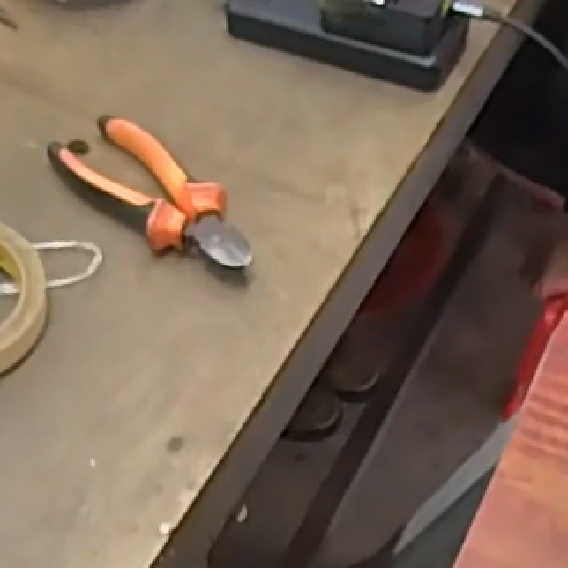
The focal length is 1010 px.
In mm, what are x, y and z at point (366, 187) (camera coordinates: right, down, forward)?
(49, -58, 605)

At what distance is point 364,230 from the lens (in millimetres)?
584

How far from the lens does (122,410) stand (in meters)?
0.508

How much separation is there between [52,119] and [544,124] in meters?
0.595

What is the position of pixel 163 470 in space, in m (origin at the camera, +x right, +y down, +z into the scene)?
(-0.058, 0.089, 0.486)

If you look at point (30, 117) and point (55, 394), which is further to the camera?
point (30, 117)

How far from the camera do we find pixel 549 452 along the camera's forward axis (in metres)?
0.526

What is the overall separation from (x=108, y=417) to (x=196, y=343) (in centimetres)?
6.1

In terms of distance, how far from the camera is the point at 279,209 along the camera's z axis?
0.594 metres

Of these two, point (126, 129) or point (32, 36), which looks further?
point (32, 36)

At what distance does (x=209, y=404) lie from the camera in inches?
20.03

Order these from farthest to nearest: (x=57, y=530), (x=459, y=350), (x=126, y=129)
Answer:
(x=459, y=350) > (x=126, y=129) > (x=57, y=530)

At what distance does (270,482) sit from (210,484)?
0.815 metres

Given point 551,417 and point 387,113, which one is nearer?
point 551,417

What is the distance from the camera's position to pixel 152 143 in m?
0.607

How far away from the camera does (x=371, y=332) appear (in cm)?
137.2

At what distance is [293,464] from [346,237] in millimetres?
765

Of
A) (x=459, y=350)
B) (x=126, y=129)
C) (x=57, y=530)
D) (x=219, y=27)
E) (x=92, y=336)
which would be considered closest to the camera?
(x=57, y=530)

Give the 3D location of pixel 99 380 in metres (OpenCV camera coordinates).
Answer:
(-0.094, 0.049, 0.518)

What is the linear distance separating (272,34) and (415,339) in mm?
637

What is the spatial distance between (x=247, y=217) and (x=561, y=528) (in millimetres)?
246

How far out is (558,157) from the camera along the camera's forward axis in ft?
3.532

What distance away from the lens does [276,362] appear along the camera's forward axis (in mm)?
530
